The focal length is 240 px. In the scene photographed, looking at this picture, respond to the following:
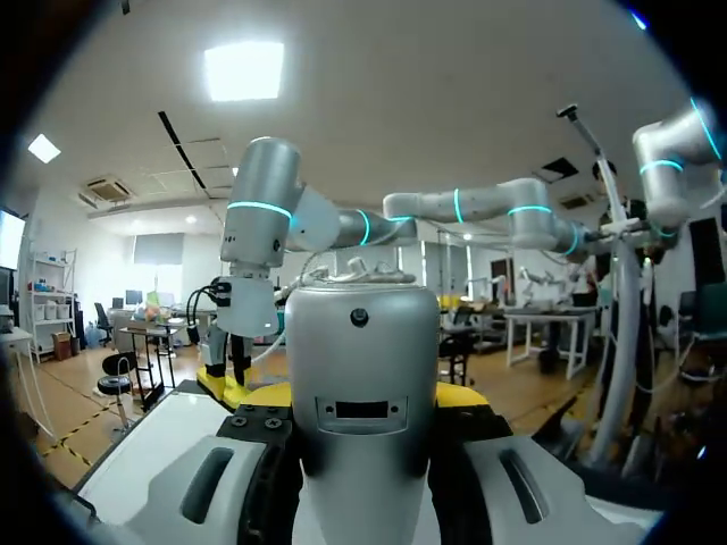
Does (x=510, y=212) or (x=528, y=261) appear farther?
(x=528, y=261)

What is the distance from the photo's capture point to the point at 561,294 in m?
2.616

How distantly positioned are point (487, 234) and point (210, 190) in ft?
16.469

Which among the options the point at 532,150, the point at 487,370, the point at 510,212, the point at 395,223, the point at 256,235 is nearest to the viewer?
the point at 256,235

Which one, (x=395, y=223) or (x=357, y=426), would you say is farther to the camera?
(x=395, y=223)

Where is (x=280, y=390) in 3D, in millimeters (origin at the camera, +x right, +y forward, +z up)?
(-38, 91, -47)

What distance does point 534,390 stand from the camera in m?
1.856

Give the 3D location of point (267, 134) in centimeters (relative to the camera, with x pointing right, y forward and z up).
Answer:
(-103.9, 196.9, 149.8)

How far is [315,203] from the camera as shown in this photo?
381mm

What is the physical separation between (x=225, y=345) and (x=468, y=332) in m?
2.105

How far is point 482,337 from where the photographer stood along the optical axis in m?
3.993

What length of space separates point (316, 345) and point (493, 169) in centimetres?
340.1

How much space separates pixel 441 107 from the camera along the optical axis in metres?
1.665

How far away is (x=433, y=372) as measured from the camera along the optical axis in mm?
75

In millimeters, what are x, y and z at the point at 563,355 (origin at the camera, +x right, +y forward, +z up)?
(2578, 2296, -995)

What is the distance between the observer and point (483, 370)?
2.737 m

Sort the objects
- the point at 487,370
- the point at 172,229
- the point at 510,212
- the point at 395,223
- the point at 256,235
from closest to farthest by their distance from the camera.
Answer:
the point at 256,235, the point at 510,212, the point at 395,223, the point at 487,370, the point at 172,229

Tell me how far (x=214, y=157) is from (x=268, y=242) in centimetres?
286.6

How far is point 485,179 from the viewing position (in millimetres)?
2936

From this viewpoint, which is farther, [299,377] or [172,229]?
[172,229]

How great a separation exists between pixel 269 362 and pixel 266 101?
322.6cm

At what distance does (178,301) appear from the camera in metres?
3.581

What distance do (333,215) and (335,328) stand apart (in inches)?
14.87
